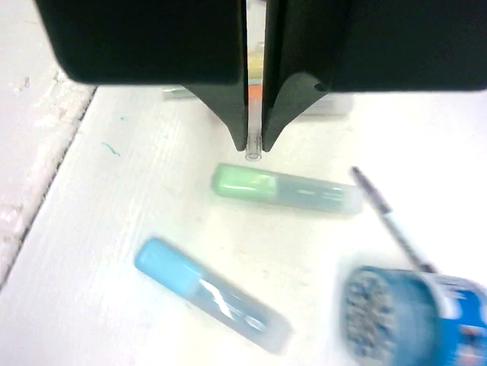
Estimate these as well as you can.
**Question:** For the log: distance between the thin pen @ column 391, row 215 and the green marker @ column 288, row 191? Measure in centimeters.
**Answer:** Just about 8.8 cm.

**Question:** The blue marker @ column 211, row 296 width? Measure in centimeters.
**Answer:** It measures about 2.3 cm.

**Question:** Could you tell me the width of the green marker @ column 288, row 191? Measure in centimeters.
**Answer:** Around 2.3 cm, I'd say.

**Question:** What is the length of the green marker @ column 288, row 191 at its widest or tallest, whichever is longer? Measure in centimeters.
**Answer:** Roughly 12.1 cm at its longest.

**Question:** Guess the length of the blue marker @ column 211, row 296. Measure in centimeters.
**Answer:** 12.2 cm.

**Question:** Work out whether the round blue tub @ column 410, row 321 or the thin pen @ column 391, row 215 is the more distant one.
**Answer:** It's the thin pen.

